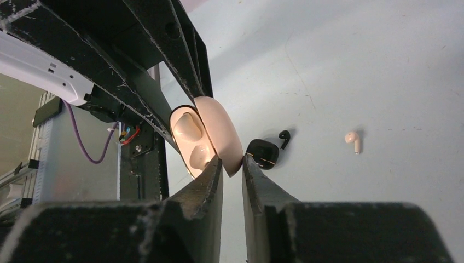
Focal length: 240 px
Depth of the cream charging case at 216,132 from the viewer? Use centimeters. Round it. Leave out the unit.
13

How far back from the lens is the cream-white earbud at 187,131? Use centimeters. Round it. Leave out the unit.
15

